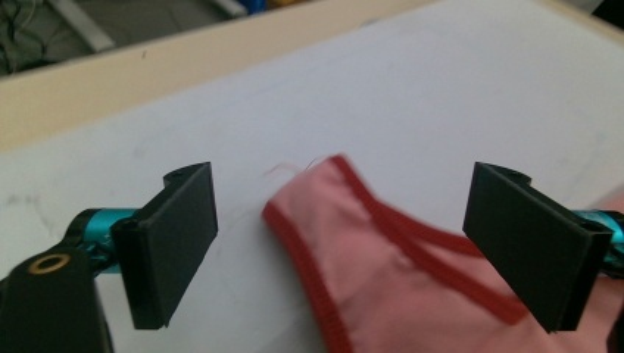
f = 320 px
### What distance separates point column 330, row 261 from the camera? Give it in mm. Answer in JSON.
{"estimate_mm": 136}

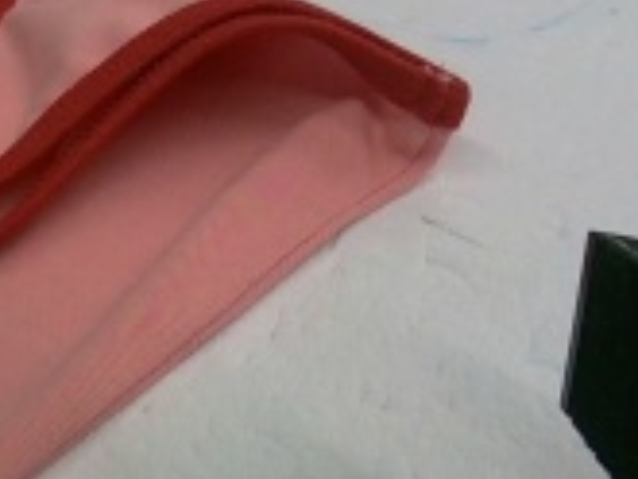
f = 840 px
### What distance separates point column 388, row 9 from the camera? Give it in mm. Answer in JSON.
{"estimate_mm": 242}

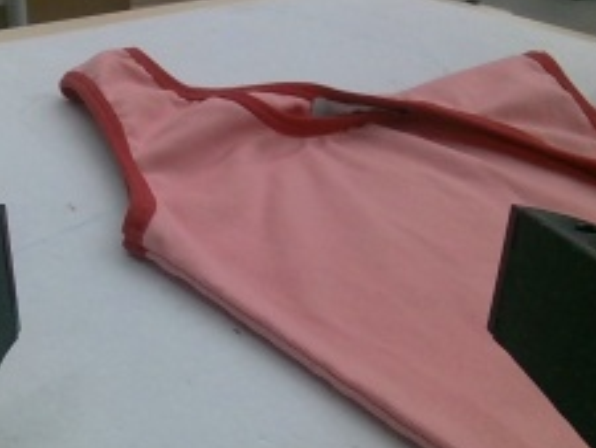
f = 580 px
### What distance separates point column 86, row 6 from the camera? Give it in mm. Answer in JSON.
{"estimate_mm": 2172}

